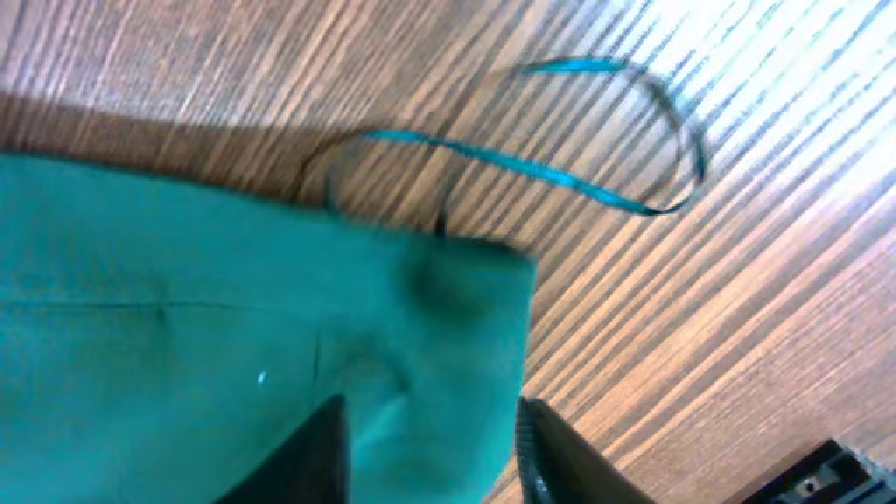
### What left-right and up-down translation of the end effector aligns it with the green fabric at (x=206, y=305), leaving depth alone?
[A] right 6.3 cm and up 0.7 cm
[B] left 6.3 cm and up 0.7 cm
[B]

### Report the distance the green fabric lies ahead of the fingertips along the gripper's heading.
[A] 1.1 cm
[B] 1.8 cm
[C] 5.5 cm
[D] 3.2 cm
[D]

